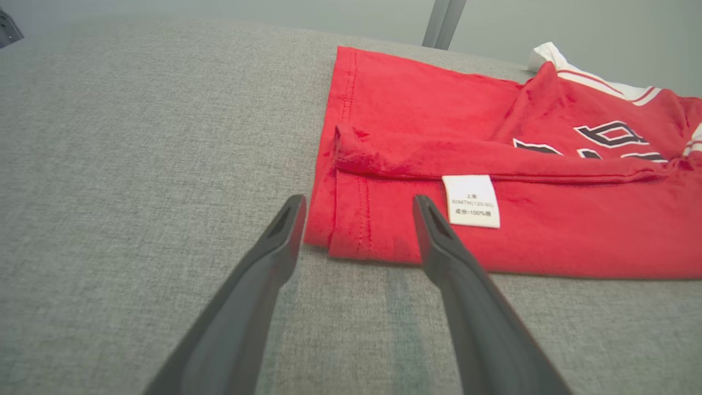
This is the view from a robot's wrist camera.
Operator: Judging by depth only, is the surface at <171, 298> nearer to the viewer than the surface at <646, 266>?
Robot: yes
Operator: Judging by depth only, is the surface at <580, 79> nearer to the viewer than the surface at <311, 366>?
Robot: no
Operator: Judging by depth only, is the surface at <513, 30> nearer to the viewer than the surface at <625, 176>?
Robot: no
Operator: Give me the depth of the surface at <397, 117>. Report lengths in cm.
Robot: 18.8
